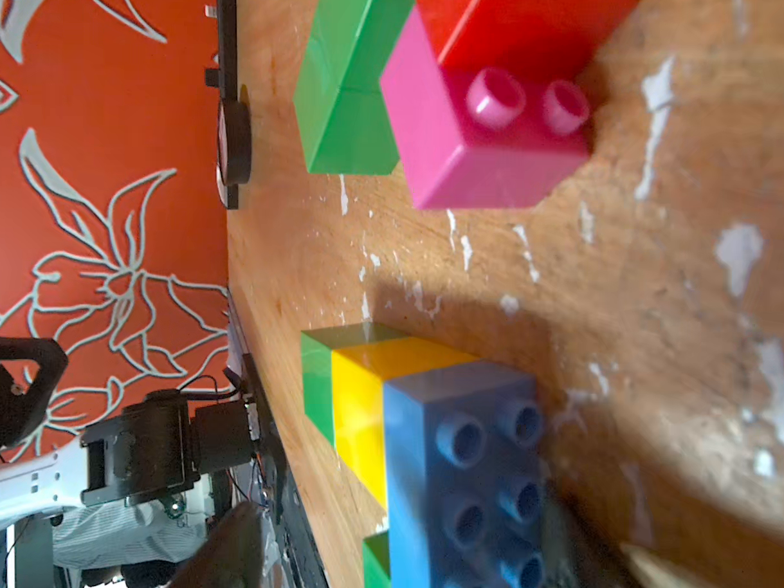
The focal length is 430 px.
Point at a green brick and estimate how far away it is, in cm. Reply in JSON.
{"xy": [320, 407], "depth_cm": 14.8}
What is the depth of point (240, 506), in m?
0.091
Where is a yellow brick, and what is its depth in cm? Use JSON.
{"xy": [350, 377], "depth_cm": 11.9}
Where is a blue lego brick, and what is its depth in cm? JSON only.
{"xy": [462, 418], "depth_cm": 8.2}
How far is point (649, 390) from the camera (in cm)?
7.5
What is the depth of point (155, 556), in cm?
111.0
